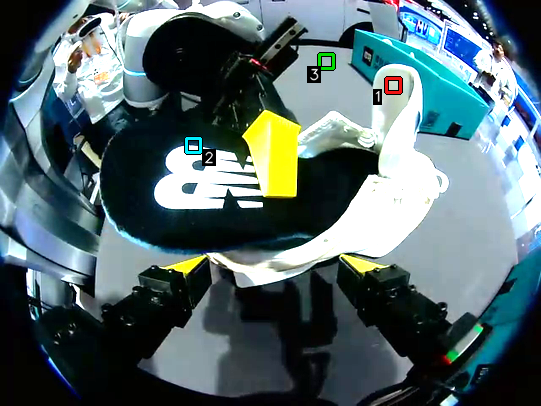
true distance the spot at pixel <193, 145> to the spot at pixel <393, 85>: 0.119 metres.
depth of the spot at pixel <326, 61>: 0.460 metres.
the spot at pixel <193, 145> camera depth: 0.066 metres.
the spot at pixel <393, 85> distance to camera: 0.079 metres.
